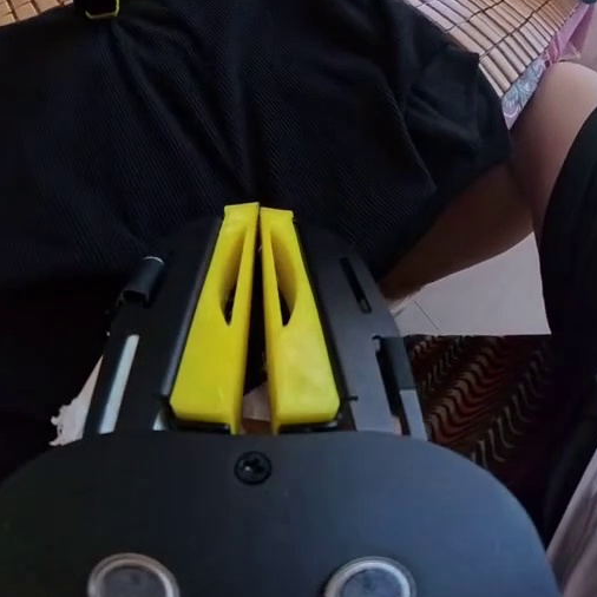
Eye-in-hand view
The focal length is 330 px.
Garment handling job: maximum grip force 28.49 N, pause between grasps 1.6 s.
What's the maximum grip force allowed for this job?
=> The maximum grip force is 28.49 N.
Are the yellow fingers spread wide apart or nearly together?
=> They are nearly together, with only a narrow gap between them.
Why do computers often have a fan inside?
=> A fan moves air over the hot parts to keep them from overheating.
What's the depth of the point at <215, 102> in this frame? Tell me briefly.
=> Estimated at 0.179 metres.
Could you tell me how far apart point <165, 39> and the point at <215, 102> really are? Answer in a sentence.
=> I get 0.072 metres.
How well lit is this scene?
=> It is fairly dim, with the dark fabric showing only faint detail.
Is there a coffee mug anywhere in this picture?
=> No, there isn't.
